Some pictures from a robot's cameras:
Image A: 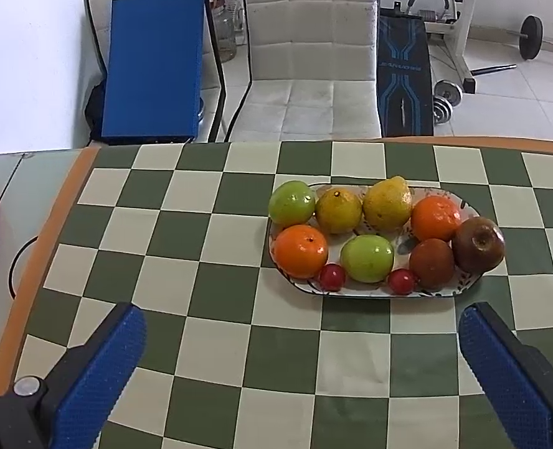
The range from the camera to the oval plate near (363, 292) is 411 millimetres.
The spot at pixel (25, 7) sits 703 millimetres from the camera.
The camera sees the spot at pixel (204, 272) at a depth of 471 millimetres.
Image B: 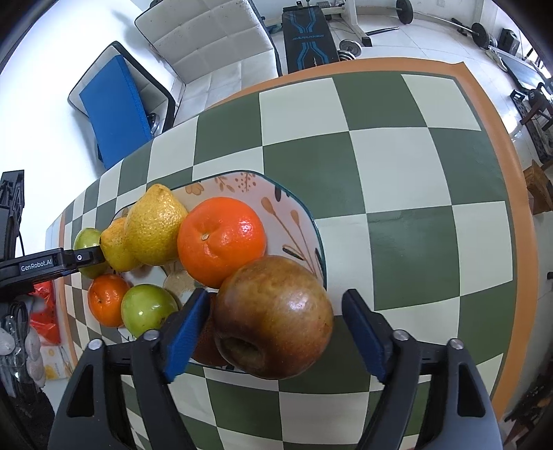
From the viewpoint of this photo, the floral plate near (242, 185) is 159 millimetres away.
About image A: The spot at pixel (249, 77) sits 1157 millimetres from the camera.
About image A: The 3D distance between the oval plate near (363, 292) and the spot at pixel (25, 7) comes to 1014 millimetres.
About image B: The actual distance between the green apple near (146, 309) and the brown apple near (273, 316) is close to 123 millimetres.
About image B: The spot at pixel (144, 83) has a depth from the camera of 582 millimetres.
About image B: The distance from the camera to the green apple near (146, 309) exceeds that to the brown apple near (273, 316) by 62 millimetres.
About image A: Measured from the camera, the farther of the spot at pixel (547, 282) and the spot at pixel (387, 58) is the spot at pixel (387, 58).
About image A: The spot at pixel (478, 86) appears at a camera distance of 1694 millimetres.
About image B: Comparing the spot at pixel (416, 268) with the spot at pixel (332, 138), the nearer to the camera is the spot at pixel (416, 268).
